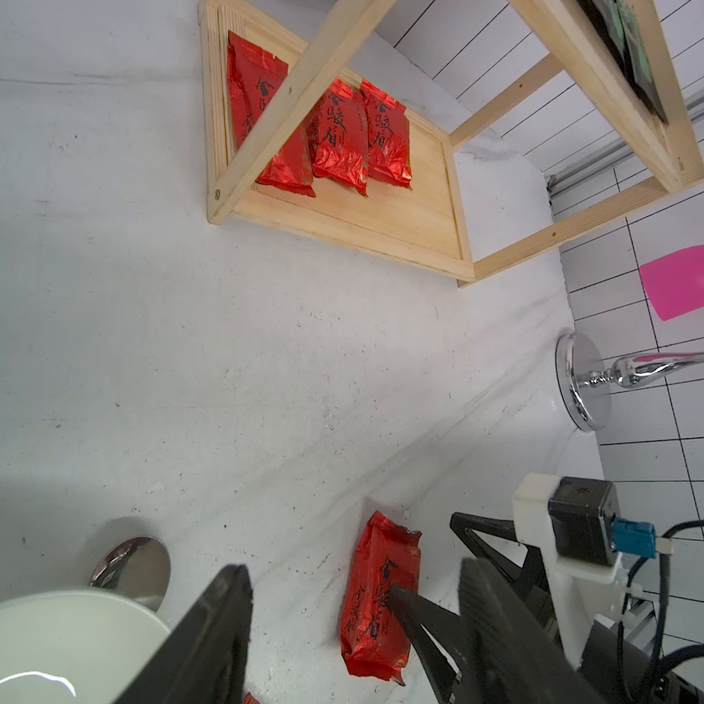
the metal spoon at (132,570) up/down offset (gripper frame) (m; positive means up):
-0.084
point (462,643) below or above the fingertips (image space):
below
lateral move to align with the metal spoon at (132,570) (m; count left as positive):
+0.101
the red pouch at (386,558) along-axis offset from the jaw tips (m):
0.131
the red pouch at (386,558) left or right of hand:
right
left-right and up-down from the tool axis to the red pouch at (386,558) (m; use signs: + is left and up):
(-0.031, -0.166)
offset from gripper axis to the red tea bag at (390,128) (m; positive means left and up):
(-0.044, +0.097)
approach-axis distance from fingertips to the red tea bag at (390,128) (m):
0.357
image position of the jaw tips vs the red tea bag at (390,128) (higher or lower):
lower
